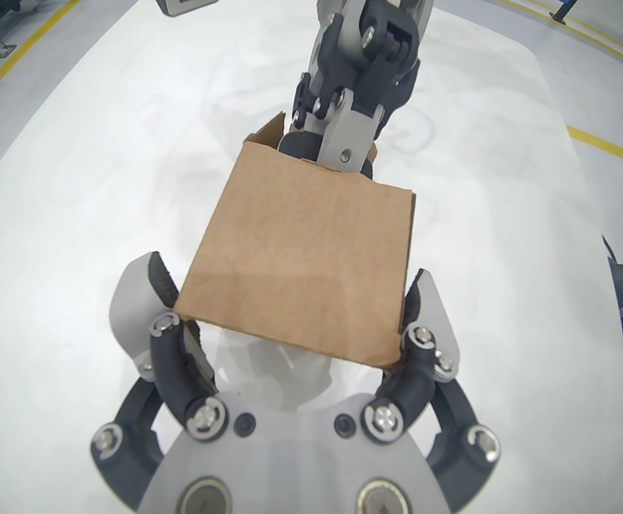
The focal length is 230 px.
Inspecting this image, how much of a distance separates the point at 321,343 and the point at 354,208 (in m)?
0.059

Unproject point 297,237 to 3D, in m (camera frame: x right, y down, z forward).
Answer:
(0.000, -0.010, 0.096)

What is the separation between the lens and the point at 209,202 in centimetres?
18.4

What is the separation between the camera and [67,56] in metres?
0.225

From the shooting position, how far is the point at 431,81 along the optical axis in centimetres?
26.7

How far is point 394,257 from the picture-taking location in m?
0.098

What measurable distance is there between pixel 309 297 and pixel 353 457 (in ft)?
0.162

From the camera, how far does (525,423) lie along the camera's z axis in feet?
0.507

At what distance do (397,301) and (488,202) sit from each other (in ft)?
0.674

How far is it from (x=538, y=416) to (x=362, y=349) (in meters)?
0.194

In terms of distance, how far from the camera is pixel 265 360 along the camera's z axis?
0.151 metres

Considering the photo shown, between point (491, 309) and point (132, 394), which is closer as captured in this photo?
point (132, 394)

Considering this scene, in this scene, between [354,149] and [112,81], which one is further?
[112,81]

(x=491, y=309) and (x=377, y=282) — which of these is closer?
(x=377, y=282)

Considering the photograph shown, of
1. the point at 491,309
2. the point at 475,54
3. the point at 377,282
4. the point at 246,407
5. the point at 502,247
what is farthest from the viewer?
the point at 475,54

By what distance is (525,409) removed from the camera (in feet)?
0.519

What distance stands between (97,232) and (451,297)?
27.5cm

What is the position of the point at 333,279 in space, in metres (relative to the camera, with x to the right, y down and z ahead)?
(0.014, 0.007, 0.092)

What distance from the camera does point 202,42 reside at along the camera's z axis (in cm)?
24.7

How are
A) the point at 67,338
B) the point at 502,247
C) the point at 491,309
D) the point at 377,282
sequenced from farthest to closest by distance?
the point at 502,247 > the point at 491,309 > the point at 67,338 > the point at 377,282

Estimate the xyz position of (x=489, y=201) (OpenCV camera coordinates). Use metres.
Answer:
(0.187, -0.057, 0.218)

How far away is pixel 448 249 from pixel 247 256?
18.1 cm

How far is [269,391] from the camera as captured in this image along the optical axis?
145 millimetres
